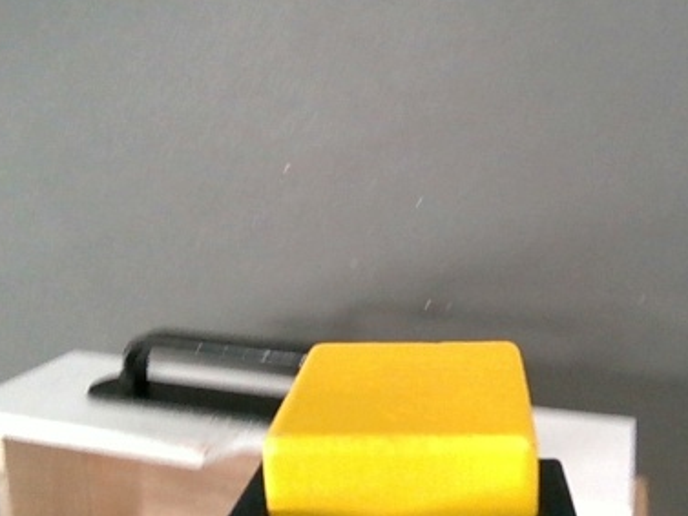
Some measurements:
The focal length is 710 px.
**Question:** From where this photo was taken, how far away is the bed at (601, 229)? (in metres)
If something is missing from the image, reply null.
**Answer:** null

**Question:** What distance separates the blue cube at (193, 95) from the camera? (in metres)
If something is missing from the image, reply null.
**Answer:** null

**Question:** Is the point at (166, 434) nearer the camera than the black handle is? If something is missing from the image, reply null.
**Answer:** yep

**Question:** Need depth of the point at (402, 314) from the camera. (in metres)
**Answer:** approx. 0.463 meters

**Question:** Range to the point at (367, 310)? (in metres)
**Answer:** approx. 0.472 meters

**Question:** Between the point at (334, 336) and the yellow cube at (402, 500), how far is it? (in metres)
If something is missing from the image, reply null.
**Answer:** approx. 0.359 meters

